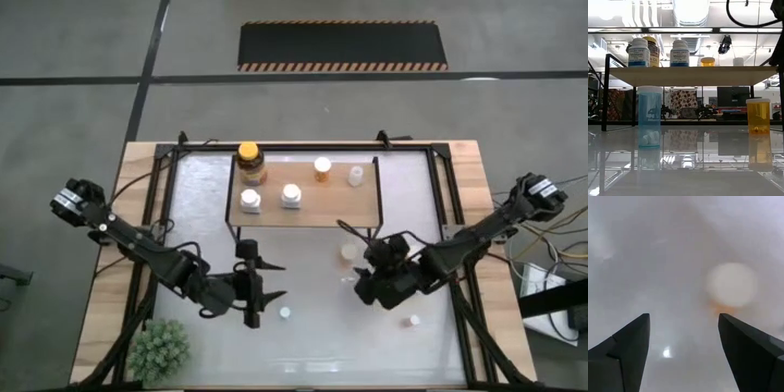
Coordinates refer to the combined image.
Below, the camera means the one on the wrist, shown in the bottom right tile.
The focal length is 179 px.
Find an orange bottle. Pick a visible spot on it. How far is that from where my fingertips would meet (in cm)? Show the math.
Where the fingertips would meet: at (689, 324), depth ≈ 10.9 cm
Orange bottle: at (731, 285), depth ≈ 23.0 cm
Ahead = object depth − fingertip depth = 23.0 − 10.9 = 12.1 cm
Right of the fingertips ≈ 6.7 cm
Down from the fingertips ≈ -2.9 cm
Total distance = √(ahead² + right² + down²) = √(12.1² + 6.7² + (-2.9)²) = 14.1 cm
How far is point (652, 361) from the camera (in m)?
0.215
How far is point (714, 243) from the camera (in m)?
0.257
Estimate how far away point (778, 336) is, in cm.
20.1
